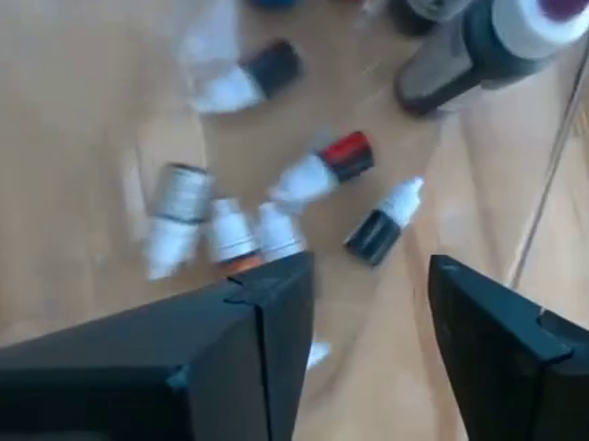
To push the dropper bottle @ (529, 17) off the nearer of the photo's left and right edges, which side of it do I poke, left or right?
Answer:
left
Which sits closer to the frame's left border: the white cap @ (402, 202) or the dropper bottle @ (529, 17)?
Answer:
the white cap
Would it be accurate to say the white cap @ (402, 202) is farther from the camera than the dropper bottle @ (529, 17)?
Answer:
yes
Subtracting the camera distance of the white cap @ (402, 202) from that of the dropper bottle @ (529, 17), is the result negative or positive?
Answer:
negative
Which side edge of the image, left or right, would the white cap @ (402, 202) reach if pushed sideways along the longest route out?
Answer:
left
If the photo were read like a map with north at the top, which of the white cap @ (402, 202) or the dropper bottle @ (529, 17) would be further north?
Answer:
the dropper bottle
